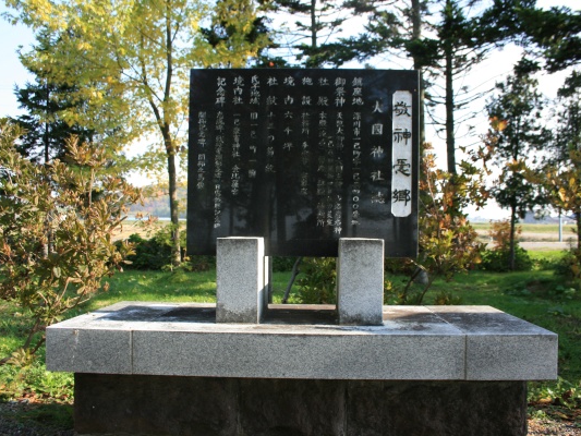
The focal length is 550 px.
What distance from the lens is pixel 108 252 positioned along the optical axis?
4547 mm

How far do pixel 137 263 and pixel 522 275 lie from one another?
974 cm

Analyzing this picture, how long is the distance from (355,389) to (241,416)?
734 mm

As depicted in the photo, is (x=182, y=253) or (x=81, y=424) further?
(x=182, y=253)

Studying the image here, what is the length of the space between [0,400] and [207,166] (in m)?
2.48

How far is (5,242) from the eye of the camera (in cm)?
483

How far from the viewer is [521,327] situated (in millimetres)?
3499

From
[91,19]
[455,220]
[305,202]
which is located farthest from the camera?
[91,19]

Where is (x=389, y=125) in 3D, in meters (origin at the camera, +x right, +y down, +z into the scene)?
(0.73, -0.68, 4.00)

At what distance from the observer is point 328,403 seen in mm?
3394

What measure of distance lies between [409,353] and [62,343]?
6.87ft

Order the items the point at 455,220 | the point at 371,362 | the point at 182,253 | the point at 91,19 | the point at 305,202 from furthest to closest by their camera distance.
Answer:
the point at 182,253 > the point at 91,19 > the point at 455,220 > the point at 305,202 > the point at 371,362

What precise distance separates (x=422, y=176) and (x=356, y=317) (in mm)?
2783

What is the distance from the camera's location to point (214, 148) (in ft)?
13.4

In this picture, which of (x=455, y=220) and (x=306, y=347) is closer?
(x=306, y=347)

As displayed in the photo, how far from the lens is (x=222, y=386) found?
3.43m

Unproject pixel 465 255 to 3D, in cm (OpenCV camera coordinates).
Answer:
(173, 37, 534)

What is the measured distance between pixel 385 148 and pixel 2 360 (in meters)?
4.20

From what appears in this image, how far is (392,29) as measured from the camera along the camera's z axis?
14.5 m

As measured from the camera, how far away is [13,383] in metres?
4.67

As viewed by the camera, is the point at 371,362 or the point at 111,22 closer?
the point at 371,362

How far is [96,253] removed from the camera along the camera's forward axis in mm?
4518

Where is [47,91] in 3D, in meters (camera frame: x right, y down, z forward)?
(-7.62, -3.98, 17.34)
